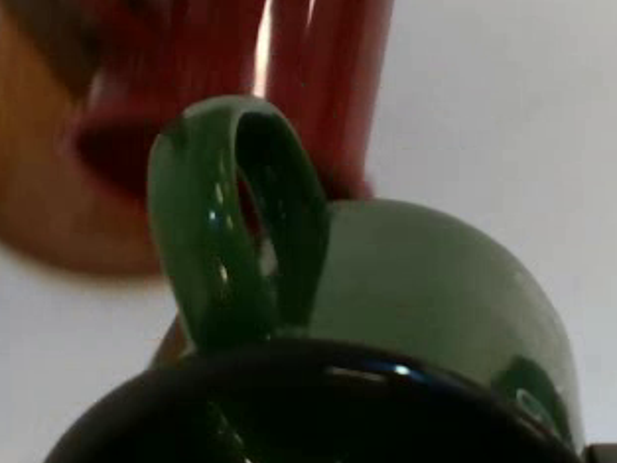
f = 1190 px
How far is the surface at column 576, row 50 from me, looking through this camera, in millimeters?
457
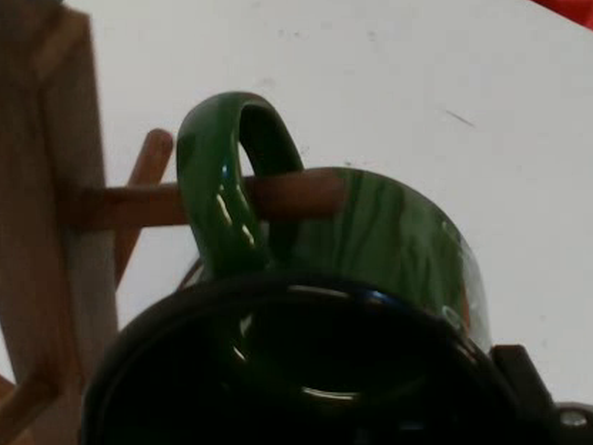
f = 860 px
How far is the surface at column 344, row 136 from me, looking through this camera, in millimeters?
599
